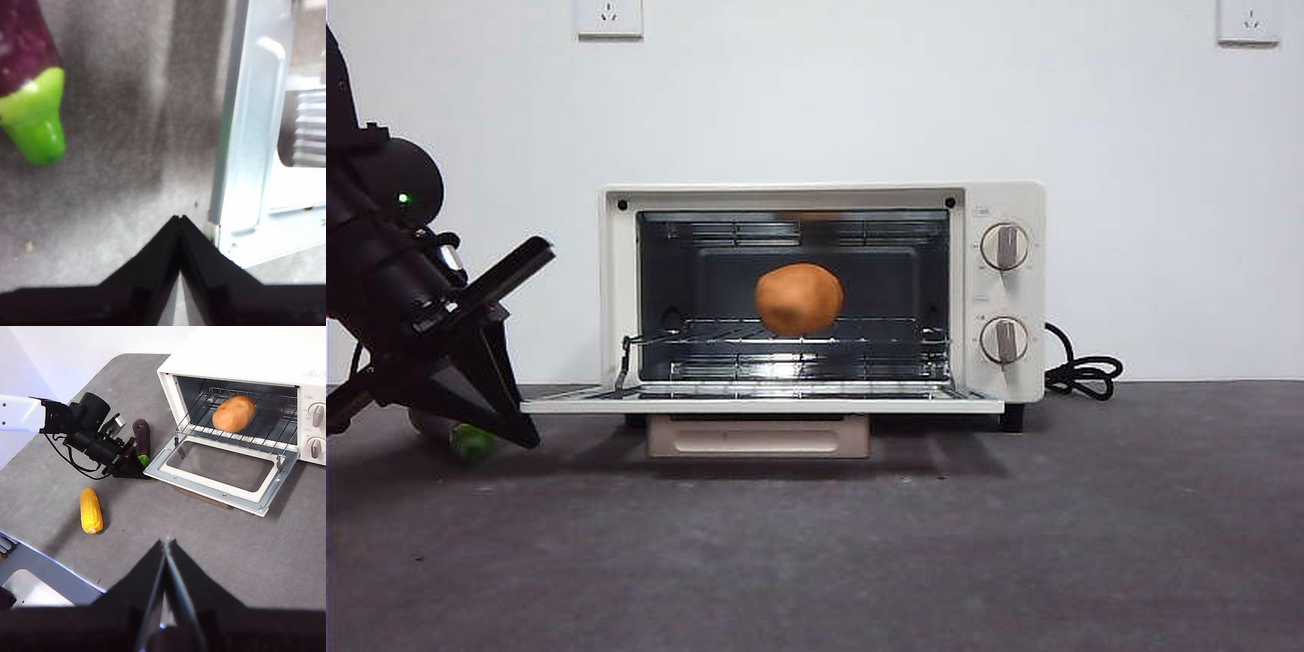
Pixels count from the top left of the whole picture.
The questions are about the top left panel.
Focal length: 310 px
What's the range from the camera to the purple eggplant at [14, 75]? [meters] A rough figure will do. 0.08
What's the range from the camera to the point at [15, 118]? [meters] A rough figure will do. 0.09
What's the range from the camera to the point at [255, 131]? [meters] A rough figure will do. 0.11
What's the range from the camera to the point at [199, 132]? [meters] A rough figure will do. 0.16
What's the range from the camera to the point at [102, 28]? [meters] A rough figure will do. 0.12
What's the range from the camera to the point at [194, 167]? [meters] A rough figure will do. 0.17
